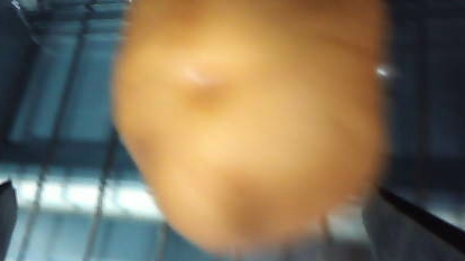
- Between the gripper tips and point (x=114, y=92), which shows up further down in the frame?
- The gripper tips
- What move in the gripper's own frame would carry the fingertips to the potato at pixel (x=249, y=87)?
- Right 0.9 cm, up 4.0 cm, back 2.7 cm
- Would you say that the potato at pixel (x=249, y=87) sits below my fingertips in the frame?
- No
